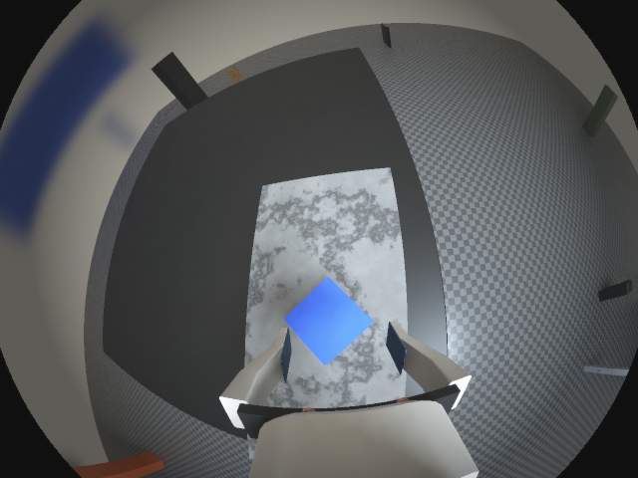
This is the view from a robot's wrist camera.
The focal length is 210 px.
Query: camera to the surface at [469, 303] distance pls
Give it in millimeters. Digits only.
Result: 765
Query: which of the surface at [140, 205] and the surface at [338, 297] does the camera see from farther away
Result: surface at [140, 205]
Query: Give the 3D distance separating the surface at [402, 231] and the surface at [409, 244]. Give it in millimeters. Digits only.
Result: 22
Query: Are the camera and the surface at [439, 274] separated by more than 400 millimetres?
Result: No
Query: Estimate the distance between the camera and the tile seen at [328, 321]. Give it in millimeters. Digits only.
Result: 267
Query: whats closer to the camera the surface at [418, 137] or the surface at [409, 244]
Result: surface at [409, 244]
Query: Range to the surface at [402, 231]? Give it in millimeters. Digits only.
Result: 290
Query: Based on this photo, what's the distance between the tile seen at [328, 321] and the surface at [439, 274]? Give it in millimeters. Digits only.
Result: 166
